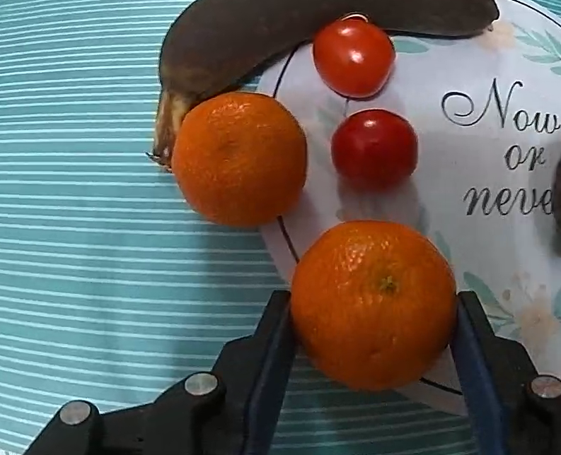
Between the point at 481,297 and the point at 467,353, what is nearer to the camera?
the point at 467,353

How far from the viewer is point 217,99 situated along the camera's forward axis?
0.387ft

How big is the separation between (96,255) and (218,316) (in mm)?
46

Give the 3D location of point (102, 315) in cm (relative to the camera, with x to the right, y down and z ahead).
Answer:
(-5.8, 2.8, 13.1)

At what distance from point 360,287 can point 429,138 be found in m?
0.081

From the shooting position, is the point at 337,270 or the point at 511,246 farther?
the point at 511,246

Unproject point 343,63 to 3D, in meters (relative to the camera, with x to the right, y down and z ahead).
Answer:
(0.020, -0.055, 0.139)

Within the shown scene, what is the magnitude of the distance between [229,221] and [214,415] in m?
0.058

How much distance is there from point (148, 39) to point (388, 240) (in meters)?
0.129

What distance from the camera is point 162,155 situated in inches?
5.50

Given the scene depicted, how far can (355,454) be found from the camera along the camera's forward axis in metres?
0.120

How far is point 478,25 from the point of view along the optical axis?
15.7 centimetres

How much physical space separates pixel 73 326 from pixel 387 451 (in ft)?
0.348

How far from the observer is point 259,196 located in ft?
0.382

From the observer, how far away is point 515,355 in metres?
0.082

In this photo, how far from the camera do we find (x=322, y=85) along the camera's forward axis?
15.7 centimetres

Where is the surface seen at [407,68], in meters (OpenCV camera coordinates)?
(0.050, -0.064, 0.161)

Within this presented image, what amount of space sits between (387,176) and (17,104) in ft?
0.491

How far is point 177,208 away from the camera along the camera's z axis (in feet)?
0.465

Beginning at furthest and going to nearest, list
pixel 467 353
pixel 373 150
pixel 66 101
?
1. pixel 66 101
2. pixel 373 150
3. pixel 467 353

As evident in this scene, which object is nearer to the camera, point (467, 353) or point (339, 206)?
point (467, 353)

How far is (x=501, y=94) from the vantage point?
0.160 m

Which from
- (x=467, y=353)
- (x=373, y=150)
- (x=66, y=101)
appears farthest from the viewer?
(x=66, y=101)
